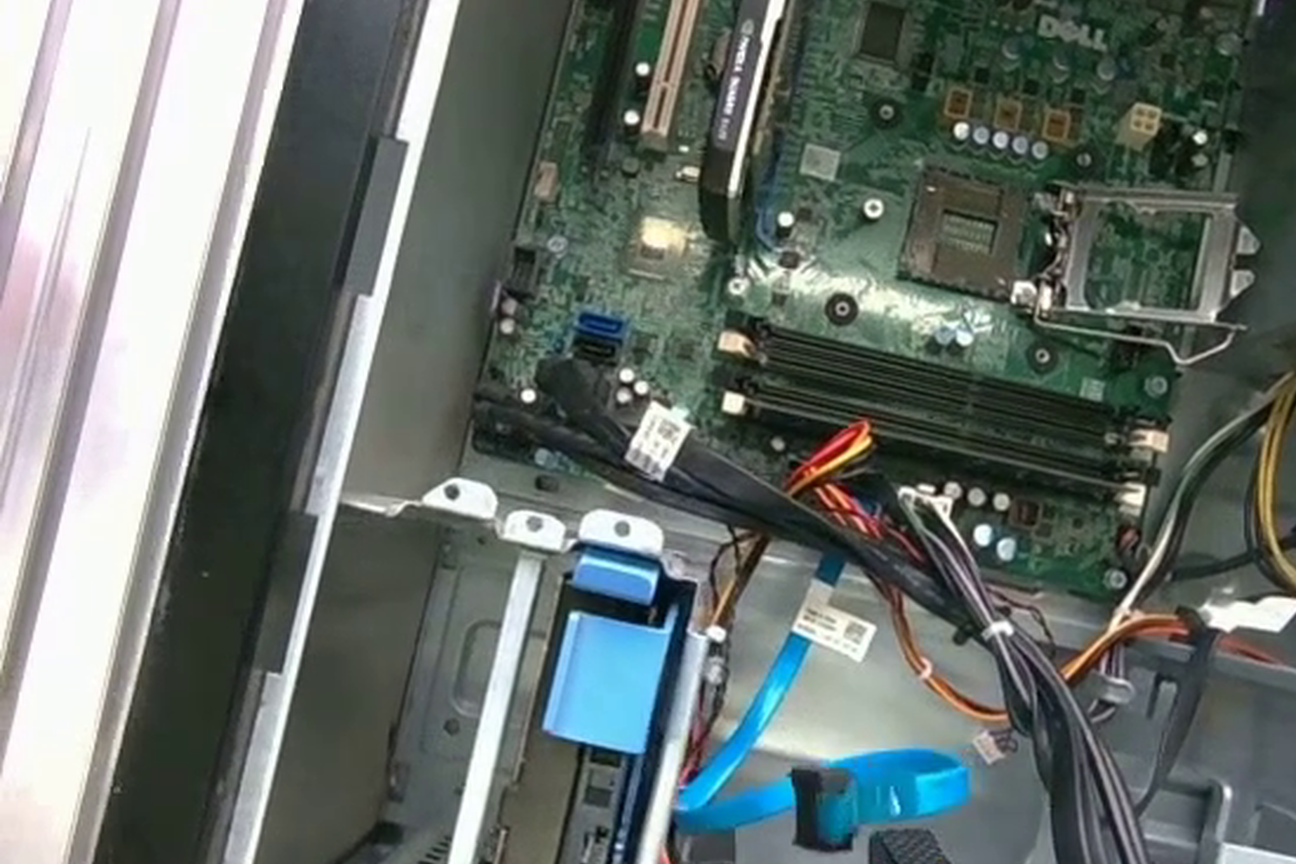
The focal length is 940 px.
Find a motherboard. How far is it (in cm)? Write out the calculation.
Position in the image: (891, 184)
Endpoints: (550, 109), (1235, 291)
Size in pixels = sqrt((1235 - 550)**2 + (291 - 109)**2) = 709 px
True size ~ 24.9 cm
Depth = focal length * true size / size in pixels = 940 * 24.9 / 709 = 33.0 cm
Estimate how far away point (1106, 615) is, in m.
0.340
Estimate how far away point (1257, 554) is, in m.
0.316
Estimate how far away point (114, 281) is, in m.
0.350
